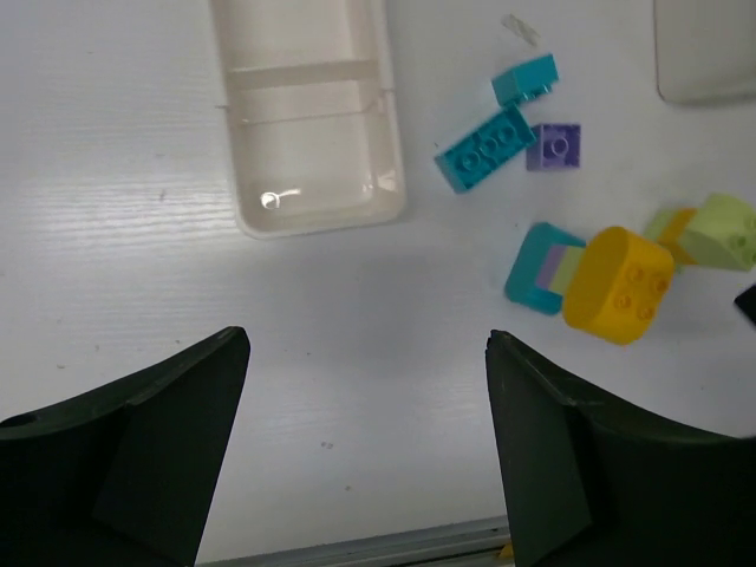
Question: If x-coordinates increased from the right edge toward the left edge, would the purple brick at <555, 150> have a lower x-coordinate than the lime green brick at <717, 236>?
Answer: no

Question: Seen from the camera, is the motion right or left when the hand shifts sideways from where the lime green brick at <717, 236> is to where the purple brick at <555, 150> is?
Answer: left

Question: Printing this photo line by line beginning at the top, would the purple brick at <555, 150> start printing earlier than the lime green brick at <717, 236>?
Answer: yes

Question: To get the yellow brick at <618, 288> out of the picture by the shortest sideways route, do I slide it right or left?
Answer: right

